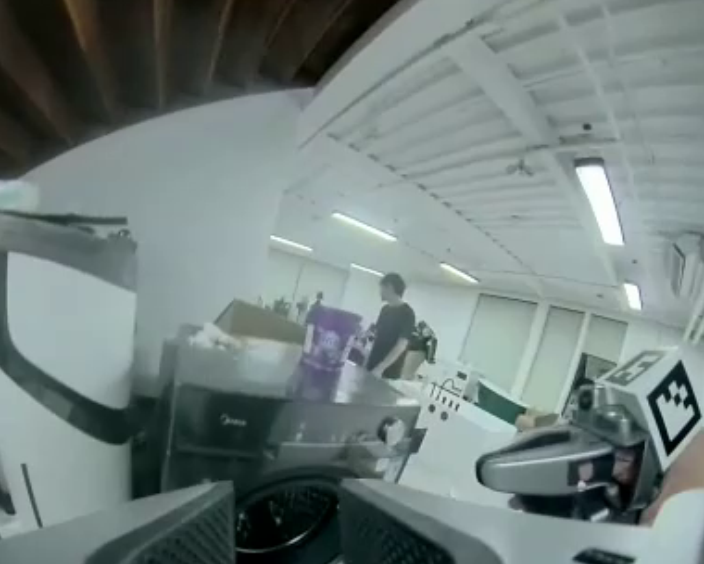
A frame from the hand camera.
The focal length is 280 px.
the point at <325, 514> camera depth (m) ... 0.603
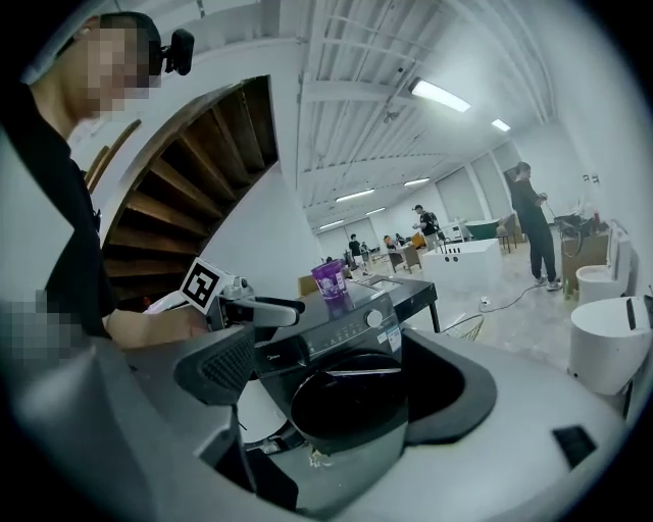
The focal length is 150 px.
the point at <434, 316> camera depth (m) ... 1.073
